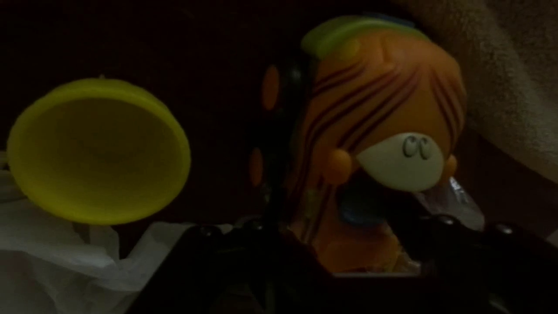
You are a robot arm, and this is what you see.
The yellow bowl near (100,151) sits 5.5 in from the camera.
